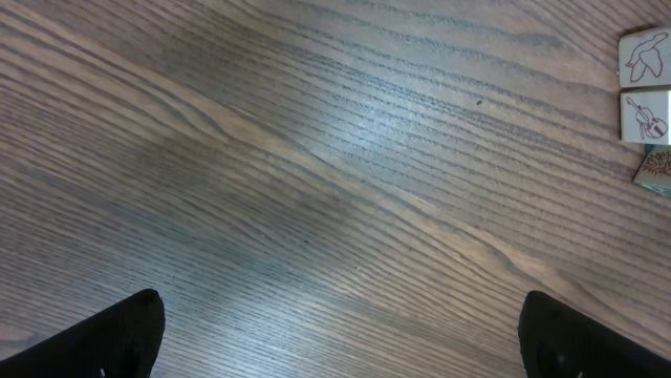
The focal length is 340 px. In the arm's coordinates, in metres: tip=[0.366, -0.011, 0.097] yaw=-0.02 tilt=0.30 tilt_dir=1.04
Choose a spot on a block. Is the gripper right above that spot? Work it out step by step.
Block: at (646, 45)
Spot straight below the gripper: (307, 212)
Gap right in the picture ≈ 0.183 m
Gap up in the picture ≈ 0.095 m
Picture right, in the arm's axes = (cos(yaw), sin(yaw)) = (cos(-0.02), sin(-0.02)) = (1.000, -0.020)
Picture up, in the arm's axes = (-sin(yaw), cos(yaw)) = (0.020, 1.000)
Move = gap right × picture right + gap up × picture up = 0.183 × (1.000, -0.020) + 0.095 × (0.020, 1.000) = (0.185, 0.091) m
Target = tip + move = (0.366, -0.011) + (0.185, 0.091) = (0.551, 0.080) m
Distance to move = √(0.185² + 0.091²) = 0.206 m
Lined up (within 0.02 m)? 0.206 ≥ 0.02, so no
